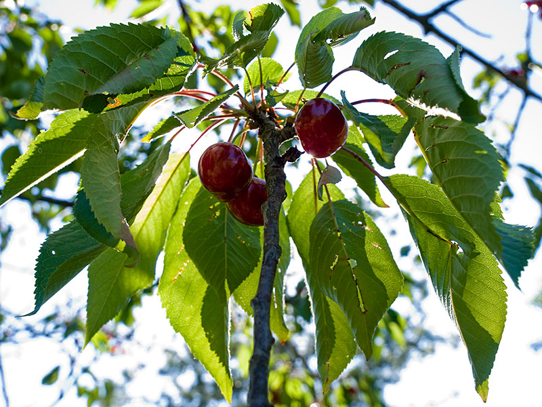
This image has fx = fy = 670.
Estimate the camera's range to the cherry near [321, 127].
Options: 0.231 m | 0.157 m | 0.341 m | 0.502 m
0.231 m
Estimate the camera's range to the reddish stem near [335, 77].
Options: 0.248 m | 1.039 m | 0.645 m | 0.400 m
0.248 m
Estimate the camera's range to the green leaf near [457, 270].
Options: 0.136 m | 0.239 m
0.239 m
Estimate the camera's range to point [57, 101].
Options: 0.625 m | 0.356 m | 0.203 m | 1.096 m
0.203 m
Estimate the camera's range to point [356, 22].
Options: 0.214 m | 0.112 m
0.214 m
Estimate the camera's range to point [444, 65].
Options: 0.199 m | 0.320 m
0.199 m
